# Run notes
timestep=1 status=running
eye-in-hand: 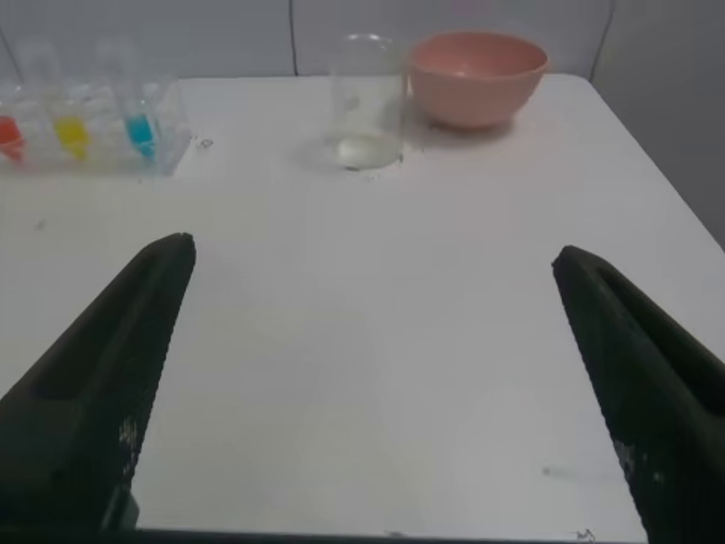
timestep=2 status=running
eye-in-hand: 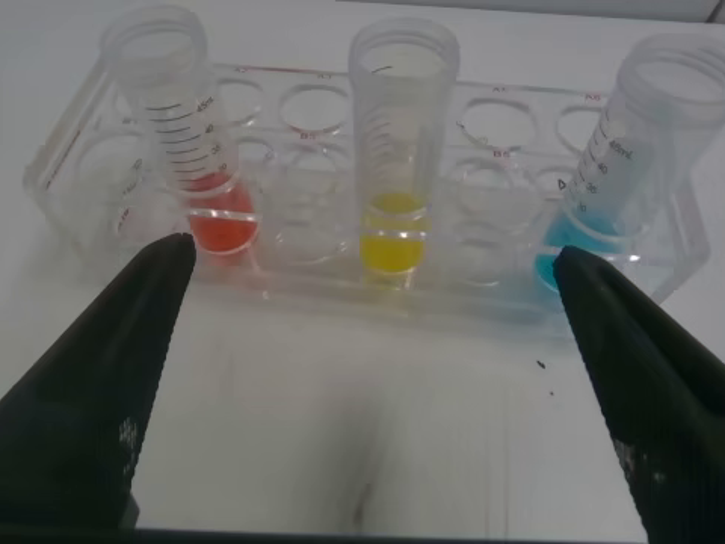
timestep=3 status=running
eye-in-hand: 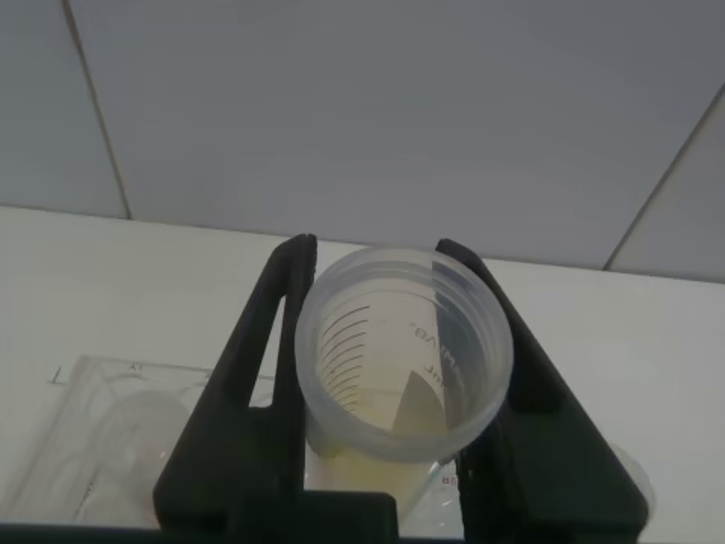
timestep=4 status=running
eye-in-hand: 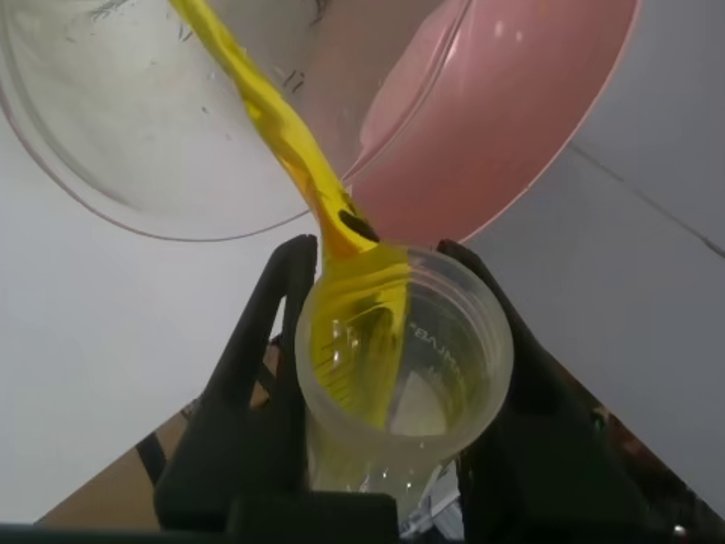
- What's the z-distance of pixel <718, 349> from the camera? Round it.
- Roughly 40 cm.
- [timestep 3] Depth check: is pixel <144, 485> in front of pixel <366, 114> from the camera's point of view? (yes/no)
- Yes
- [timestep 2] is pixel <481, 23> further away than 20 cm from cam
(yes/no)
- Yes
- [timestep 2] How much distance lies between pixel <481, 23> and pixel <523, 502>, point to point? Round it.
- 31 cm
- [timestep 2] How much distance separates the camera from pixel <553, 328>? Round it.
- Its depth is about 23 cm.
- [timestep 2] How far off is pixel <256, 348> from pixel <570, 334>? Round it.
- That's roughly 14 cm.
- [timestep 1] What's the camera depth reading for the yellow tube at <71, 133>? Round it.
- 48 cm or so.
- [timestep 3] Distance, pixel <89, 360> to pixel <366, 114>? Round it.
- ~24 cm
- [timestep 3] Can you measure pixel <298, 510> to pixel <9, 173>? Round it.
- Somewhere around 43 cm.
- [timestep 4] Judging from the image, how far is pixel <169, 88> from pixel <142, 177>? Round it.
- Roughly 4 cm.
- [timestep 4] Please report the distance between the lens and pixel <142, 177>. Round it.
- Around 20 cm.
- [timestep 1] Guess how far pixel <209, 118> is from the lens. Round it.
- Close to 58 cm.
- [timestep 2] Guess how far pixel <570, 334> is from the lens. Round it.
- Roughly 23 cm from the viewpoint.
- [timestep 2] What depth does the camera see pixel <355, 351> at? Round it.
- Roughly 22 cm.
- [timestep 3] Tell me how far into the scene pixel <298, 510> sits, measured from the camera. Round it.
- It's about 6 cm away.
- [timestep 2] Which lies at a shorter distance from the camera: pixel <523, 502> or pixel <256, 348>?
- The nearer one is pixel <523, 502>.
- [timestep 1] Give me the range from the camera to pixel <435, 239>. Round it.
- Maybe 41 cm.
